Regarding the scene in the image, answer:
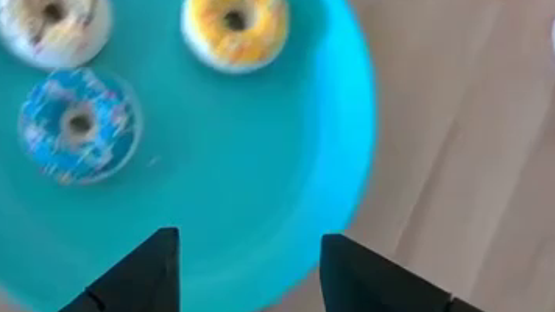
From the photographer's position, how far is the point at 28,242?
198 mm

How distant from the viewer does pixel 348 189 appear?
0.228 metres

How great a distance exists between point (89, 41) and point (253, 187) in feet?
0.319

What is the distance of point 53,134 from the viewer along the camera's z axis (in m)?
0.196

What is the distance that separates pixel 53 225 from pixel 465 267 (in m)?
0.200

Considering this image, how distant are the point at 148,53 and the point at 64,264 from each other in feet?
0.335

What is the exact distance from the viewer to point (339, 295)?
0.316 feet

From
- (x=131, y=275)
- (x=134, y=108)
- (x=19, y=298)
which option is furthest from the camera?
(x=134, y=108)

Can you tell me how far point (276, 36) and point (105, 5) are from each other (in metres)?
0.077

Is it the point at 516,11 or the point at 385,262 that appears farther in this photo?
the point at 516,11

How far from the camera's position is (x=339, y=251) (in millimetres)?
99

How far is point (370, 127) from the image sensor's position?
0.232 m

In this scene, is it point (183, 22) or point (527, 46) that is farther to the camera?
point (527, 46)

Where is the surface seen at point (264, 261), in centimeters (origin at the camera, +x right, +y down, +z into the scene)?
(-0.7, 4.6, 22.1)

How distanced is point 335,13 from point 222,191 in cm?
9.8

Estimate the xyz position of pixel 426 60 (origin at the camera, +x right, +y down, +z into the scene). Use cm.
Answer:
(7.6, -5.0, 27.7)

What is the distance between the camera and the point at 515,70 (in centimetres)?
29.1

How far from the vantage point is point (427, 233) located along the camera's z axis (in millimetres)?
263

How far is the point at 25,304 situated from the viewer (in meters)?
0.180

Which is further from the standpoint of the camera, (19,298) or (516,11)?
(516,11)

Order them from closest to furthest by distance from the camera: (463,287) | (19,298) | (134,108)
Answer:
(19,298) < (134,108) < (463,287)

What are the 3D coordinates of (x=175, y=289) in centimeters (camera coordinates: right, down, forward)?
(-1.8, 2.3, 8.5)
